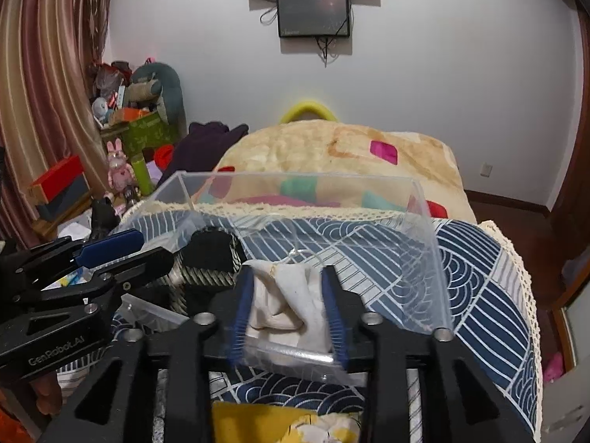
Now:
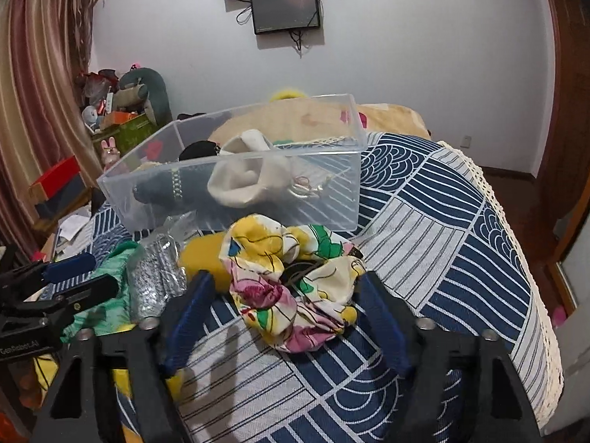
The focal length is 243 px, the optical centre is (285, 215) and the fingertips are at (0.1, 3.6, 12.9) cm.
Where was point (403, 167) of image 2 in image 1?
[462, 296]
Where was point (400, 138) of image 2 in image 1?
[458, 238]
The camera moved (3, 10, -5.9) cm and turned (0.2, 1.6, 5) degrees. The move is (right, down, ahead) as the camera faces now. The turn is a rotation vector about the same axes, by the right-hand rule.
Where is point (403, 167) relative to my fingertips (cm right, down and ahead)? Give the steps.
Match in image 1: (462, 296)
Lens distortion: too large to triangulate
Depth ≈ 21.4 cm
Right of the camera ≈ 11.6 cm
Down from the camera ≈ -4.7 cm
Offset = (right, down, depth) − fingertips = (11.6, -4.7, 21.4) − (0.1, 3.6, 12.9) = (11.5, -8.3, 8.5) cm
Between the fingers? no
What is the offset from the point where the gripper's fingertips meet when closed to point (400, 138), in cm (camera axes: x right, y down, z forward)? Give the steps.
Match in image 1: (458, 238)
Lens distortion: too large to triangulate
Depth ≈ 25.4 cm
Right of the camera ≈ 13.7 cm
Down from the camera ≈ -9.1 cm
Offset = (right, down, depth) − fingertips = (13.7, -9.1, 25.4) − (0.1, 3.6, 12.9) = (13.6, -12.7, 12.5) cm
Between the fingers? no
